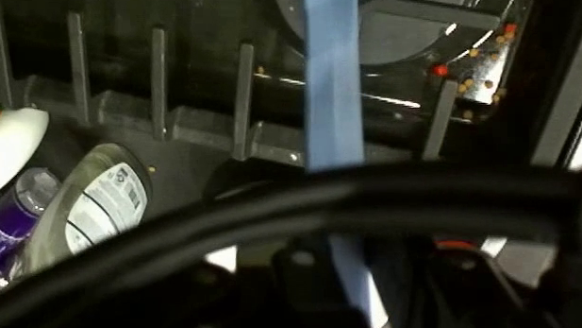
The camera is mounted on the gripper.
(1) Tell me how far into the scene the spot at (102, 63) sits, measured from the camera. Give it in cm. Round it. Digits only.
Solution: 51
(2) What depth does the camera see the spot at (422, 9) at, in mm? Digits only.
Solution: 376
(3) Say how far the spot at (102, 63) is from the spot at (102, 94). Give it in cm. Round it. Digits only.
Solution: 4
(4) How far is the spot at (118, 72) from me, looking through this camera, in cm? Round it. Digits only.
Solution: 51
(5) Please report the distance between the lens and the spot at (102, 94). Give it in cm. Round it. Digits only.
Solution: 48
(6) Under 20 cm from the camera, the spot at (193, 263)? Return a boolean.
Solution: True
